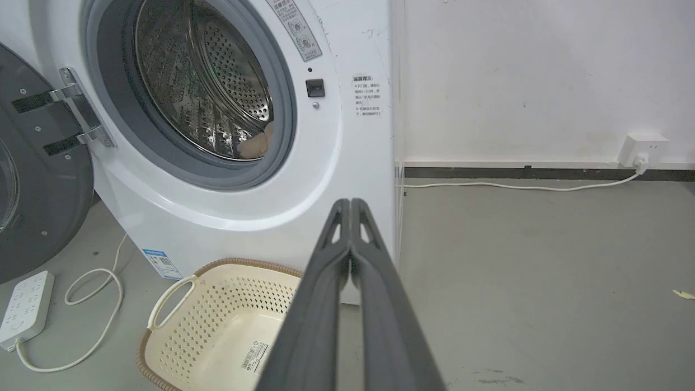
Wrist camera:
the spot at pixel x=566, y=63 distance from lens: 27.1 inches
the spot at pixel x=365, y=38 z distance from camera: 11.0 inches
the spot at pixel x=526, y=235 camera depth: 28.2 inches
